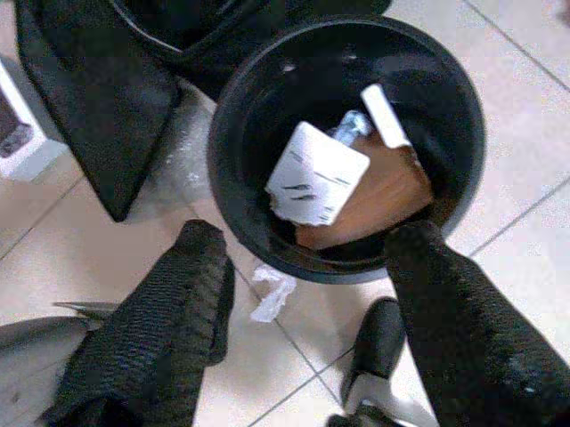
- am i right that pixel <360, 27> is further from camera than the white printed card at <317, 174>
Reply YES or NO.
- NO
